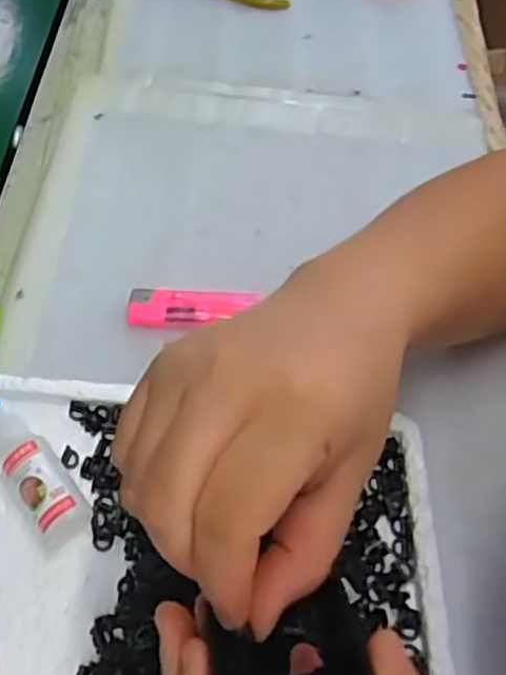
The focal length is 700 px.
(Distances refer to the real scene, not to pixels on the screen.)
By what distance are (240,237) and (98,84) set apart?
172 millimetres

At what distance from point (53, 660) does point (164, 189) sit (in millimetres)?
281

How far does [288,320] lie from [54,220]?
23.5 cm

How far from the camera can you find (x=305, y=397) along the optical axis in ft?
0.68

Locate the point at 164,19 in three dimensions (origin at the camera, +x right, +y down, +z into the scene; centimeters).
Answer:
(-7.2, -25.9, 55.0)

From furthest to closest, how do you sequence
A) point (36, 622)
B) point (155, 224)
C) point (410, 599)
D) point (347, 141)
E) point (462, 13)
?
point (462, 13), point (347, 141), point (155, 224), point (410, 599), point (36, 622)

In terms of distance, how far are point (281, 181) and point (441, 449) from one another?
0.20m

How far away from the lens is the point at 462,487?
0.40m

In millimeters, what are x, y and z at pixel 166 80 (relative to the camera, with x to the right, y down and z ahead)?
(-66, -195, 516)

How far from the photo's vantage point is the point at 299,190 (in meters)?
0.47

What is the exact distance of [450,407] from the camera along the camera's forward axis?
404 millimetres

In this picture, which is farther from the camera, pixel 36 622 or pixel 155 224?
pixel 155 224

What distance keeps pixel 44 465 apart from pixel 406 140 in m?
0.34

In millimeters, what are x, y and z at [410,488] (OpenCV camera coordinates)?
(74, 72, 365)

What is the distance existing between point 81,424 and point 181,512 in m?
0.16

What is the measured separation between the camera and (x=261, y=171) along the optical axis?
0.48m

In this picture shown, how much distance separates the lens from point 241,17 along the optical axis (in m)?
0.55

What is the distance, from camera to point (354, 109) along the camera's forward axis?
51.7 centimetres

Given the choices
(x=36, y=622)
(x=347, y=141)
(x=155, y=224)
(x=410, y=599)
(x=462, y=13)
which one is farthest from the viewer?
(x=462, y=13)

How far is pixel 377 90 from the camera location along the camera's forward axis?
1.732 ft

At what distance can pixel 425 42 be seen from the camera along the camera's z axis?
1.868 feet

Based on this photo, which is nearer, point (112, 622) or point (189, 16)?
point (112, 622)

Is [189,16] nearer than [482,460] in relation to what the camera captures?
No
